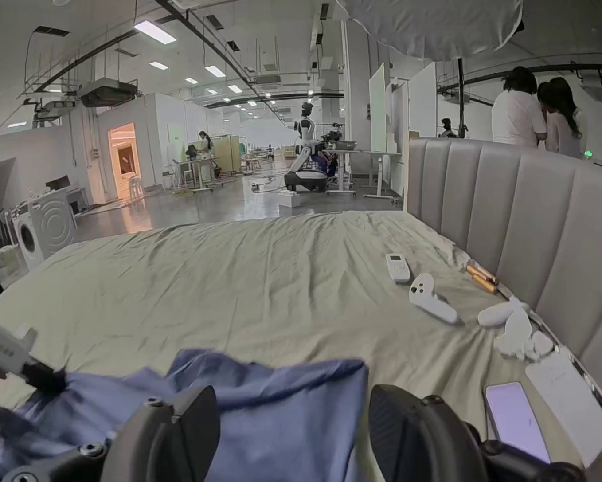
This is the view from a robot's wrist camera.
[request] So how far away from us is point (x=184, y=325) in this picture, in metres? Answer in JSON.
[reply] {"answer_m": 0.44}
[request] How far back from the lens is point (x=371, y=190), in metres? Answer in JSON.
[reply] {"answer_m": 4.37}
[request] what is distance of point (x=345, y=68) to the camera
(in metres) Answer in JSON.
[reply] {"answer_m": 5.14}
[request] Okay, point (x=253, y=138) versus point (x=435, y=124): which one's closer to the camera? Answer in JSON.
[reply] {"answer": "point (x=435, y=124)"}
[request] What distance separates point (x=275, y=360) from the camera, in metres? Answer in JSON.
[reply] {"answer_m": 0.36}
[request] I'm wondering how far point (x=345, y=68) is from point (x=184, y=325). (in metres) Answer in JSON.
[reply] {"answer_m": 6.51}
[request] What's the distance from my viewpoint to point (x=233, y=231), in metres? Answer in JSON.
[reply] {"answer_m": 0.96}
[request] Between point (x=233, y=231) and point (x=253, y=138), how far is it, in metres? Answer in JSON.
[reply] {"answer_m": 6.78}
